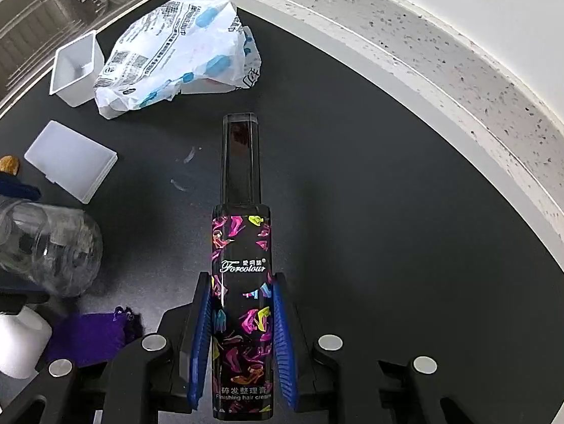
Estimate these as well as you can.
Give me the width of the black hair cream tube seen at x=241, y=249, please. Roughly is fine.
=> 2 centimetres
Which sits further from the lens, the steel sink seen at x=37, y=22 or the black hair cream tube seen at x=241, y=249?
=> The steel sink
